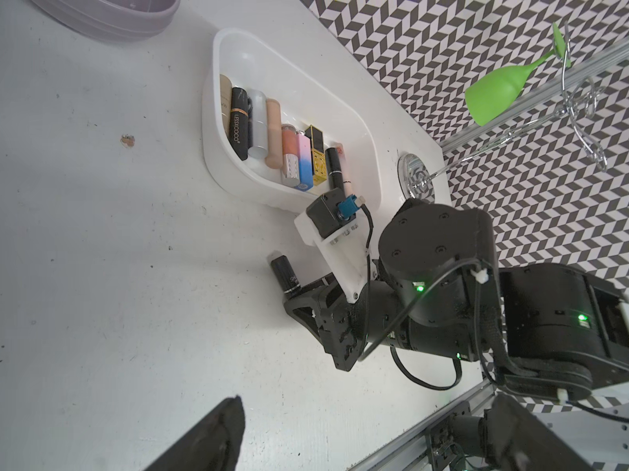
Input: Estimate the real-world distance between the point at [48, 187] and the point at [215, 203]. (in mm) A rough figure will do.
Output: 118 mm
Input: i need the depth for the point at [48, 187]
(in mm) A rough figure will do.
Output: 233 mm
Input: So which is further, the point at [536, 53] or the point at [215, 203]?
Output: The point at [536, 53]
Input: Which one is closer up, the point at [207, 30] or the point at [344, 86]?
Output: The point at [207, 30]
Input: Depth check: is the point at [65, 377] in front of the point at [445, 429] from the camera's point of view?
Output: Yes
